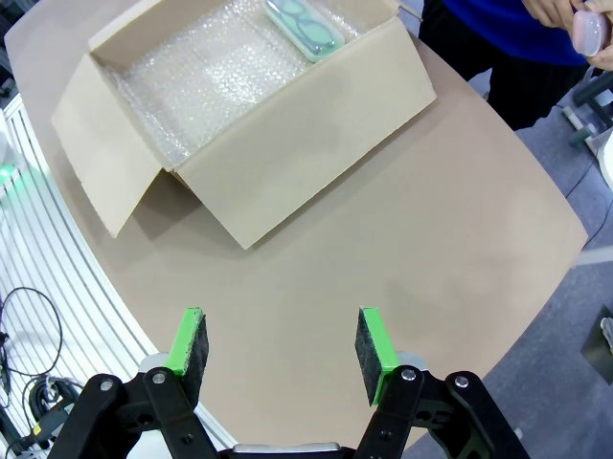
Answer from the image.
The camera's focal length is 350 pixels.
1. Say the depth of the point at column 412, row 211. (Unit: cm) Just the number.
44.0
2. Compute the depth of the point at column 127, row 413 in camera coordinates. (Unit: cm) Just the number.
8.3
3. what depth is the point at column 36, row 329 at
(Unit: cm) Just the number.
55.6
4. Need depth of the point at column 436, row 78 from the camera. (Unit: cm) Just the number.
47.4
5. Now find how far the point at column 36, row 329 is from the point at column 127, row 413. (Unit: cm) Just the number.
71.9
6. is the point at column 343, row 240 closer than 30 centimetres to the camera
No
